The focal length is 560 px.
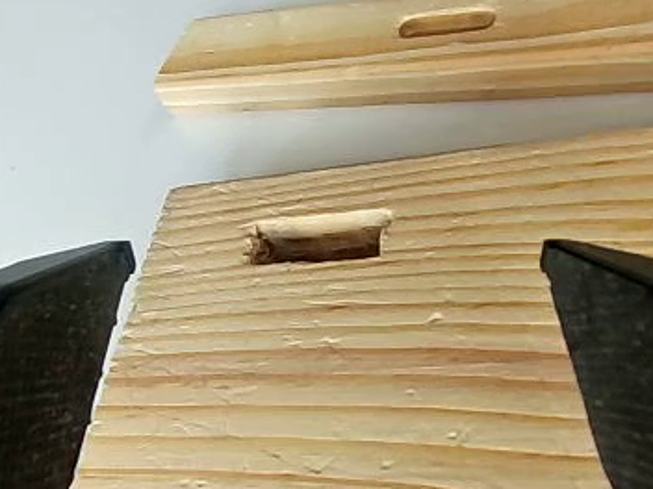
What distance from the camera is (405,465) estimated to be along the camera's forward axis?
0.12 meters

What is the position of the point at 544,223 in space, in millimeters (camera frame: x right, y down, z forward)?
(52, -5, 135)

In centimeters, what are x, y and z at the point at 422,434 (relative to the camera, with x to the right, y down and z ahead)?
(2.0, 3.9, 11.9)

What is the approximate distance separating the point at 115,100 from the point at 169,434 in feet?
0.55

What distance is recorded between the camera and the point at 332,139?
198 mm

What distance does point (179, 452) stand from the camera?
0.13 m

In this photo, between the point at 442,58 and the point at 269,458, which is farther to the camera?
the point at 442,58

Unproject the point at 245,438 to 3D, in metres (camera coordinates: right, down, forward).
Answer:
(-0.018, 0.044, 0.130)

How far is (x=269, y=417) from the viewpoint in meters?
0.13

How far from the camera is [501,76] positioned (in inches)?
6.84

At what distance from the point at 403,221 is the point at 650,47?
8.7 cm

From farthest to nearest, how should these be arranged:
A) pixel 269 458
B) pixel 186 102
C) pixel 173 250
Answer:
1. pixel 186 102
2. pixel 173 250
3. pixel 269 458

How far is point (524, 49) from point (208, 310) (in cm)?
12.0

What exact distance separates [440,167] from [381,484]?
81mm

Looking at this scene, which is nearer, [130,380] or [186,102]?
[130,380]

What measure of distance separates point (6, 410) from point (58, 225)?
0.17 metres

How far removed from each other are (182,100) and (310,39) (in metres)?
0.06

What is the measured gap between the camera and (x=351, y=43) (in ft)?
0.63

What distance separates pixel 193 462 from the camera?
0.429 ft

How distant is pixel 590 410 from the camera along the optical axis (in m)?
0.08

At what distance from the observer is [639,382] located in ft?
0.23

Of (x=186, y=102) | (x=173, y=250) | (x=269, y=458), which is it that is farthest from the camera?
(x=186, y=102)
